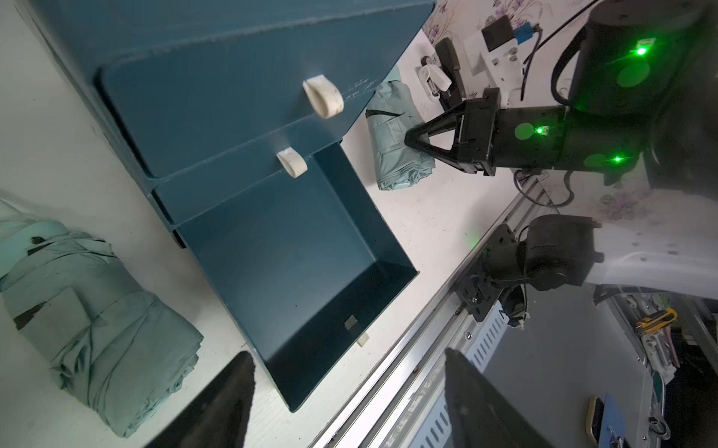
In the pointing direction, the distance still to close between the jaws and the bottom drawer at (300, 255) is 19 cm.
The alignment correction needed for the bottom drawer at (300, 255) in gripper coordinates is 7 cm to the left and 9 cm down.
